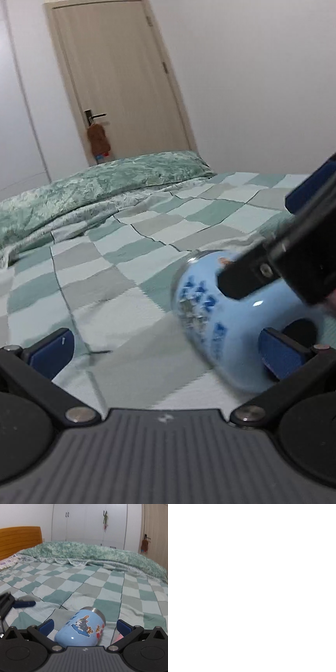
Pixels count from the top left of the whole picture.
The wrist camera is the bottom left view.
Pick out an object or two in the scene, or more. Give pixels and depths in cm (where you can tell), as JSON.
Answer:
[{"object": "blue cartoon cup", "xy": [81, 630], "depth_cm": 16.4}, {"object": "white wardrobe", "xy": [89, 523], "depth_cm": 173.7}, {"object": "checkered bedspread", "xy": [98, 586], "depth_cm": 48.0}, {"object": "wooden headboard", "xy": [8, 541]}, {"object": "rumpled green quilt", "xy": [98, 555], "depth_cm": 82.9}, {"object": "pink cup", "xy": [118, 638]}]

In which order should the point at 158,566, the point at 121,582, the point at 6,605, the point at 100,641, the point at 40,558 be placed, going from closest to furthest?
the point at 6,605 < the point at 100,641 < the point at 121,582 < the point at 158,566 < the point at 40,558

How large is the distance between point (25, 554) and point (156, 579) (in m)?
1.470

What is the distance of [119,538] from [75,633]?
6.583 feet

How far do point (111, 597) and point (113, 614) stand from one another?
0.111 m

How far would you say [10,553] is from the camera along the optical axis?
3.779 ft

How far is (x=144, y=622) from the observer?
0.267 m

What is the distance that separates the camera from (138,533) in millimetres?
1476

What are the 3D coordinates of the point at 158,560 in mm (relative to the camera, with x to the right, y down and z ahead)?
(1544, -632, 1513)

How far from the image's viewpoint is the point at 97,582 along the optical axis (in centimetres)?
52.4

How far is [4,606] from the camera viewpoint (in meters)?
0.137

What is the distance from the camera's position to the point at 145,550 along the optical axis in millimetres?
1534

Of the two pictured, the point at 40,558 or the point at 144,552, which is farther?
the point at 144,552

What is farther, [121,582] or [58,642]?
[121,582]

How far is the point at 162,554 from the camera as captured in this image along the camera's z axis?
142.6cm

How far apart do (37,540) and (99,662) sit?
217.3cm

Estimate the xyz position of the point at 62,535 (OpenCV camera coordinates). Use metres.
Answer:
(-0.515, -1.294, 2.066)

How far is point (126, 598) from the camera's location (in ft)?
1.312
